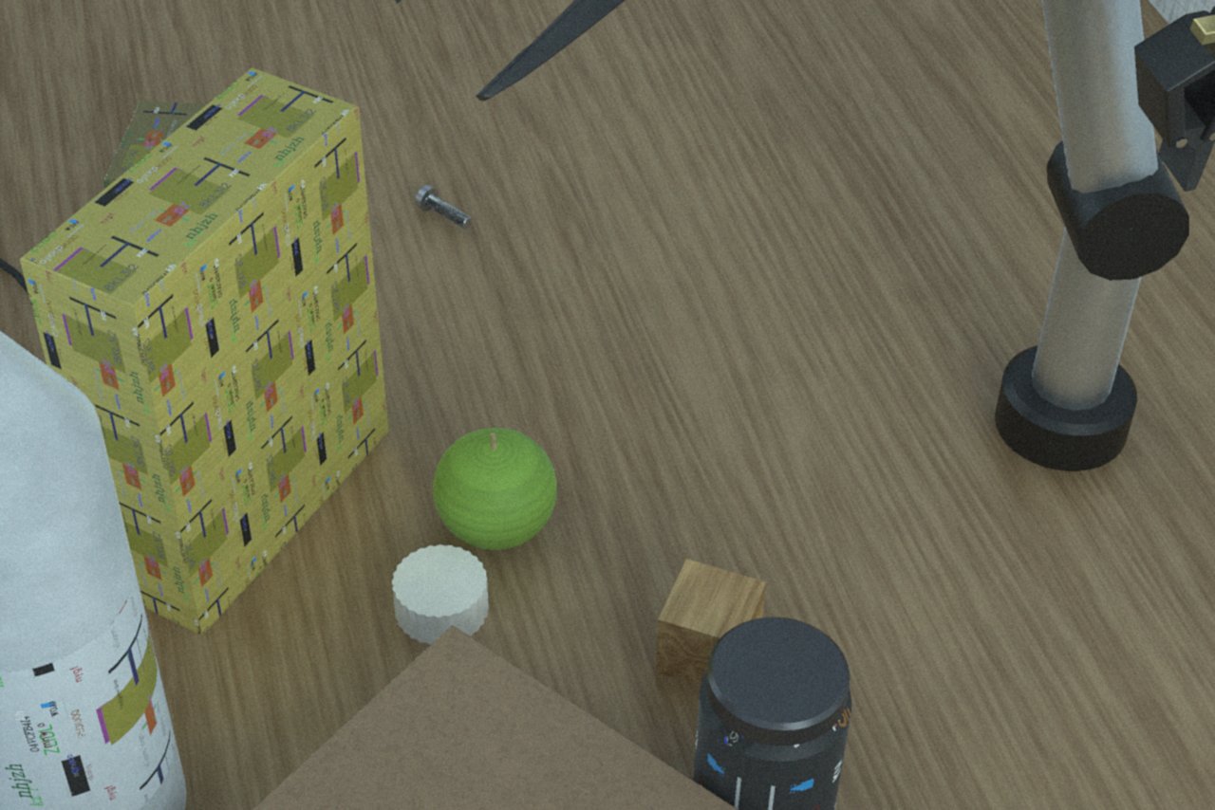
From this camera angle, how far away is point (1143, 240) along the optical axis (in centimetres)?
93.8

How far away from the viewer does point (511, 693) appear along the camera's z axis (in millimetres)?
878

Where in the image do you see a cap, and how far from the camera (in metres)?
(439, 592), 0.952 metres

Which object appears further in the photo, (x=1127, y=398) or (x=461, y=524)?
(x=1127, y=398)

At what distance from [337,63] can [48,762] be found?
25.02 inches

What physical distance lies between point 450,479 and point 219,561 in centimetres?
11.8

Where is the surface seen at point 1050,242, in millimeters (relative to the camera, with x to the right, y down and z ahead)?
(266, -98, 1181)

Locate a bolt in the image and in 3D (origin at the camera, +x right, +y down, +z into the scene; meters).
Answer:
(433, 202), at (-0.105, -0.122, 1.185)

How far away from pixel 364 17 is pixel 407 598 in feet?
1.763

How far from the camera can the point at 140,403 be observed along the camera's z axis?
852 mm

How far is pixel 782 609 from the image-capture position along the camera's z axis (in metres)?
0.975

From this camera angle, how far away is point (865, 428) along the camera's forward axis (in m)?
1.067

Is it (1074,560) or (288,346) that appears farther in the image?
(1074,560)

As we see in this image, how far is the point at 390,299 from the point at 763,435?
0.774 feet

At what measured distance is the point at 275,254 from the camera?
2.924ft

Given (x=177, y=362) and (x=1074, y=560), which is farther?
(x=1074, y=560)

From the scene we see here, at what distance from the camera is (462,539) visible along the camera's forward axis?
98.2cm

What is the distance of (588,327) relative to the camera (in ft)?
3.680

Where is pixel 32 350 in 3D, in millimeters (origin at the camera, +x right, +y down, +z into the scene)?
(-322, -31, 1102)
